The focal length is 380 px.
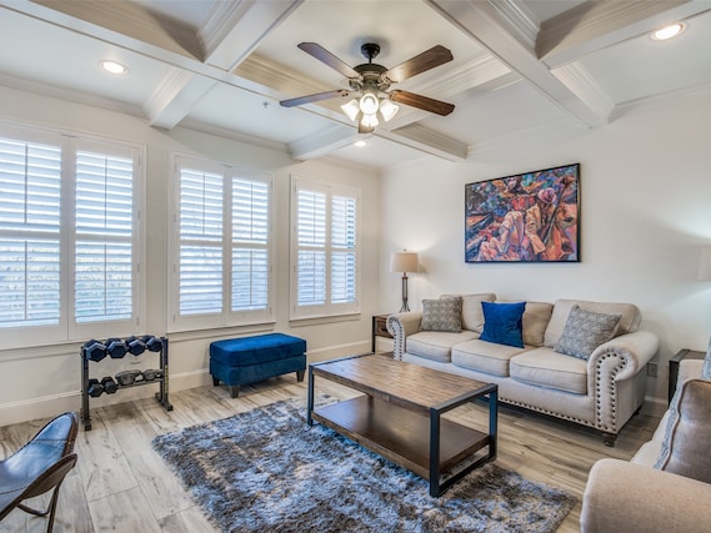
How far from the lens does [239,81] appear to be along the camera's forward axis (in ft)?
9.19

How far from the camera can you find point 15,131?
3174 millimetres

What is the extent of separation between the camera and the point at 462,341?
3786mm

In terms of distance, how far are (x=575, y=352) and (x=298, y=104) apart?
9.45ft

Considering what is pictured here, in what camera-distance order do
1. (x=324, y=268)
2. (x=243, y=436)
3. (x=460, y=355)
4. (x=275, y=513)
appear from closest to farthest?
(x=275, y=513) < (x=243, y=436) < (x=460, y=355) < (x=324, y=268)

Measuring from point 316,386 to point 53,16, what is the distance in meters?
3.48

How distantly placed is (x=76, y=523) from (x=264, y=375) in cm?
198

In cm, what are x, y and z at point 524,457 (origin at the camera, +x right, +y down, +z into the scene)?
(115, 130, 255)

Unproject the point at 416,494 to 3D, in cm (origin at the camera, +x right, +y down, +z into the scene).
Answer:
(35, 129, 215)

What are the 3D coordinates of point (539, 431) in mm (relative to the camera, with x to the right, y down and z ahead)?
(1462, 1310, 2969)

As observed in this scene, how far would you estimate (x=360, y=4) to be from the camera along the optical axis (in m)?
2.15

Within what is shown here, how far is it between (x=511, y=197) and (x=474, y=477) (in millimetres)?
2937

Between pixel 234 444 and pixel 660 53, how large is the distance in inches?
158

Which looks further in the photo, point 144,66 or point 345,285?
point 345,285

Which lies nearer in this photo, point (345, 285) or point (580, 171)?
point (580, 171)

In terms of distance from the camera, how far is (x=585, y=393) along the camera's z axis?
275 centimetres

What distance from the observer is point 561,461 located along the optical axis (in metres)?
2.49

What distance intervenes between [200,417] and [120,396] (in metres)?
0.96

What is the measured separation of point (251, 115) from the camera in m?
3.80

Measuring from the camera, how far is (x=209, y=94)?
332 centimetres

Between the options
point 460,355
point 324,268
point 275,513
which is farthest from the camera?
point 324,268

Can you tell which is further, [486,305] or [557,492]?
[486,305]

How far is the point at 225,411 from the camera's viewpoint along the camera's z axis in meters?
3.44
